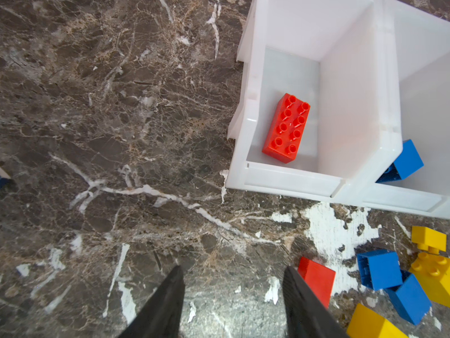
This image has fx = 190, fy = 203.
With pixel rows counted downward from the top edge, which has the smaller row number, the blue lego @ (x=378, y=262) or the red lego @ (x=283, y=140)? The red lego.
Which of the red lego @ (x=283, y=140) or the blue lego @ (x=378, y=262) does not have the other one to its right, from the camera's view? The blue lego.
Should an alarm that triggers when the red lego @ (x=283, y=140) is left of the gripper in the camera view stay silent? Yes.
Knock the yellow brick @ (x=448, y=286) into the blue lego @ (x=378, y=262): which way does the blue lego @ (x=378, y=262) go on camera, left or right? Left.
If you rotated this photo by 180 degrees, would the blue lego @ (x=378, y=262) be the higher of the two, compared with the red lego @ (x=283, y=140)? Yes.
